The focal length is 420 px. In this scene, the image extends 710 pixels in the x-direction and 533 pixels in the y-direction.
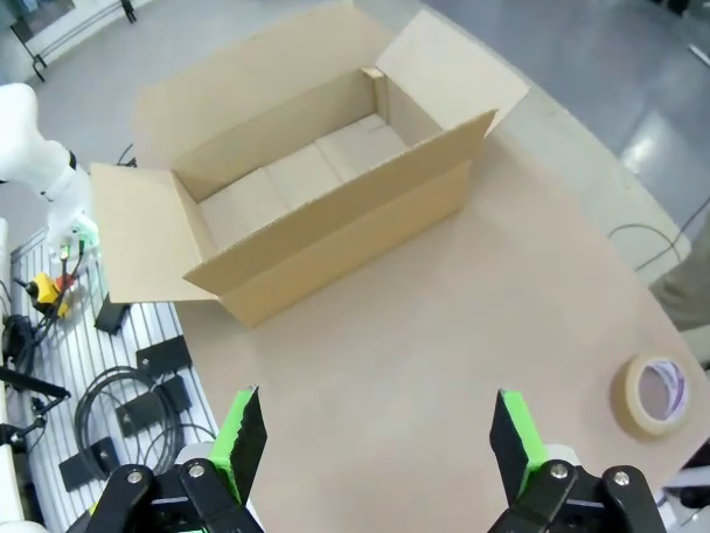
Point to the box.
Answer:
(303, 203)

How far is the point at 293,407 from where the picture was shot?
1.636 ft

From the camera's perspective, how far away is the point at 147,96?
1.627 feet

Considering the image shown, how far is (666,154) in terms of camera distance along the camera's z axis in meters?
1.66

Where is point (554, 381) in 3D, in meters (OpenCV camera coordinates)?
(0.244, 0.140, 0.468)

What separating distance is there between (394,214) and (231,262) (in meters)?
0.21

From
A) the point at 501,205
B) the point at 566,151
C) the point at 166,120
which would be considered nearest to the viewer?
the point at 166,120

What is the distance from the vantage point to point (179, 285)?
1.466ft

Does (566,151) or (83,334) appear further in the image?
(566,151)

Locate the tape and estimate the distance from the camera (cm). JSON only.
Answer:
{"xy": [651, 393], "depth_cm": 43.0}

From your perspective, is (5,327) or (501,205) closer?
(501,205)

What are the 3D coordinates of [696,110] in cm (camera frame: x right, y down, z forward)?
(199.1, -93.0, 177.6)

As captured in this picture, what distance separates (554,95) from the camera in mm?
1890

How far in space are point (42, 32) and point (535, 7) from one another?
4.12 m

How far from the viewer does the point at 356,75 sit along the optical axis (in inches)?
24.56

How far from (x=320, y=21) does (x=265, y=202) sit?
0.29 metres

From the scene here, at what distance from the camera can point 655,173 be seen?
5.305 feet

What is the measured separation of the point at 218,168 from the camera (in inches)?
24.93

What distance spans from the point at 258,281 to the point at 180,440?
14.29 inches
